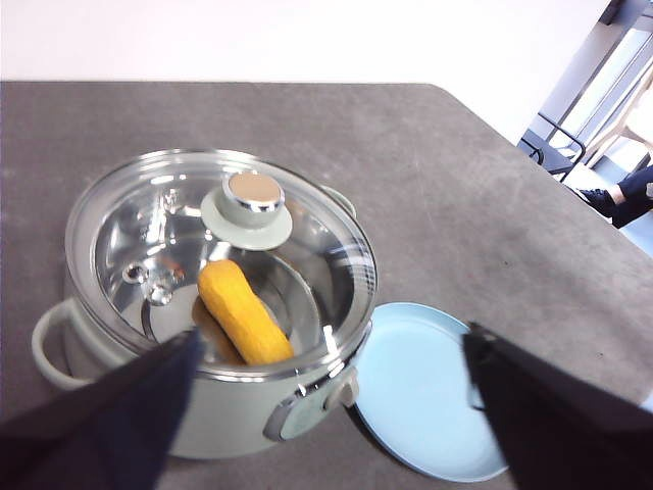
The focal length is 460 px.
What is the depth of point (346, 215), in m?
0.459
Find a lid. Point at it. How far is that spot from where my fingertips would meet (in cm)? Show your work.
Where the fingertips would meet: pixel (333, 339), depth ≈ 13.3 cm
Lid: pixel (141, 232), depth ≈ 39.0 cm
Forward = object depth − fingertip depth = 39.0 − 13.3 = 25.7 cm
Right of the fingertips ≈ -16.2 cm
Down from the fingertips ≈ -3.8 cm
Distance = √(forward² + right² + down²) = √(25.7² + (-16.2)² + (-3.8)²) = 30.6 cm
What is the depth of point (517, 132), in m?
1.654
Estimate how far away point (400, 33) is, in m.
1.007
